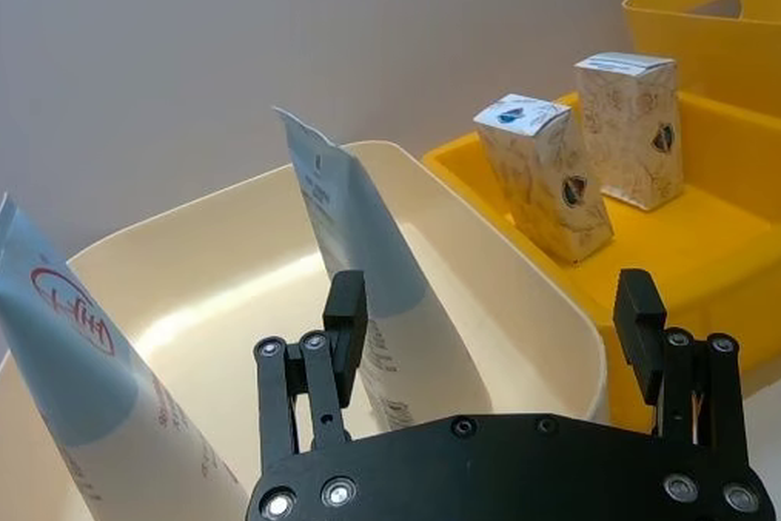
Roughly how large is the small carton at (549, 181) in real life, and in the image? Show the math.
Actual size ~ 11.1 cm
Edges: (513, 94), (581, 258)
Size in the image = sqrt((581 - 513)**2 + (258 - 94)**2) = 178 px
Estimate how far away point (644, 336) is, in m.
0.162
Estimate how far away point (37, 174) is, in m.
0.406
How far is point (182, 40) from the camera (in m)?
0.416
